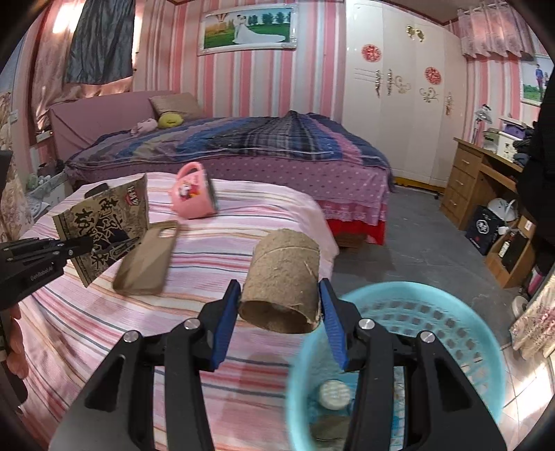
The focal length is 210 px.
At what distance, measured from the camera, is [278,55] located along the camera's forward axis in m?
2.046

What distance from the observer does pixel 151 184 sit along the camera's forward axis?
0.432m

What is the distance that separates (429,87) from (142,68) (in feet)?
10.900

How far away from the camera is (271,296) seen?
0.108 m

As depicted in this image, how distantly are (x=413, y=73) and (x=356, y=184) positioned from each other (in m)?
1.934

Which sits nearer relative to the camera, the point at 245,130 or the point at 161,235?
the point at 161,235

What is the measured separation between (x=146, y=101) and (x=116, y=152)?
57.89 inches

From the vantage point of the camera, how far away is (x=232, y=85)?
231.7 centimetres

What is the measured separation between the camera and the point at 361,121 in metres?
1.861

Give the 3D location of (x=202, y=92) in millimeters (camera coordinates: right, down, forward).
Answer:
(-1045, -1866, 2379)

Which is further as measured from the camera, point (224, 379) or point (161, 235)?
point (161, 235)

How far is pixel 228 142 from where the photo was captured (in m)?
0.899

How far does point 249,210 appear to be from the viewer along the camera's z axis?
35.0 cm

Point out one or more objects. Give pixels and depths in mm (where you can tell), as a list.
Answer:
- cardboard tube (283, 281): 115 mm
- turquoise basket (451, 312): 188 mm
- white round lid (335, 396)

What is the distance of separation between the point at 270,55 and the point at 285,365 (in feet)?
9.774

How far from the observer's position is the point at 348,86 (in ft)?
5.561

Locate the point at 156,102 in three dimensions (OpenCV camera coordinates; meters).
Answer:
(-1.458, -1.512, 1.943)
